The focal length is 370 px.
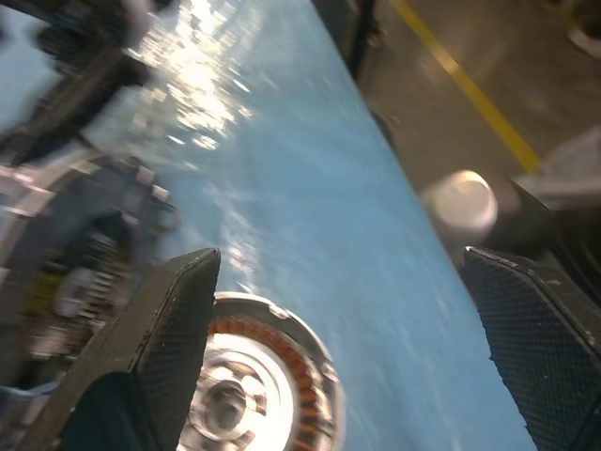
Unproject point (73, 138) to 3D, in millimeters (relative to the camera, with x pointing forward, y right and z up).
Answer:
(171, -106, 42)

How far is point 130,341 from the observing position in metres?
0.062

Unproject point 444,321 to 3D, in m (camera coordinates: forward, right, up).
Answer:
(0.205, 0.080, -0.052)

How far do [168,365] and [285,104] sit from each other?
0.272m

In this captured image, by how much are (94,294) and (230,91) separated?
215 mm

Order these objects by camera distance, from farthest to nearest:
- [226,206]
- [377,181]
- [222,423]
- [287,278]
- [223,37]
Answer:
[223,37]
[377,181]
[226,206]
[287,278]
[222,423]

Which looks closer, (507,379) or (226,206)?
(507,379)

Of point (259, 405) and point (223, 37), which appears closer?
point (259, 405)

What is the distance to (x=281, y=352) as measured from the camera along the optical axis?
157mm

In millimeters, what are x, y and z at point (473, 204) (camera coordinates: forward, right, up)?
(366, 173, 24)

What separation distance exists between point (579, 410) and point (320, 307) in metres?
0.148

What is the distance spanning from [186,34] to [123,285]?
28.6cm

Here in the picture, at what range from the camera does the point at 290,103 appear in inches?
12.21

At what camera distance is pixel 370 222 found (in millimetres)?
243

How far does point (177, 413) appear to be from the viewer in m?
0.073

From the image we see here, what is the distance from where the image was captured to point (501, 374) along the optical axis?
87mm

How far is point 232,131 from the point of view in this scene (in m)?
0.284

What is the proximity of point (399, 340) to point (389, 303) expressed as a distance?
21mm

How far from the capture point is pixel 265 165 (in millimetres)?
265

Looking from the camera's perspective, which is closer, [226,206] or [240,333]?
[240,333]

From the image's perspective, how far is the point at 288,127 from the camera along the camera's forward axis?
0.292 m

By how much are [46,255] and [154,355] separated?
87 mm

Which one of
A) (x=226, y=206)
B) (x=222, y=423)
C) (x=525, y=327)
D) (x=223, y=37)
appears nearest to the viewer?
(x=525, y=327)
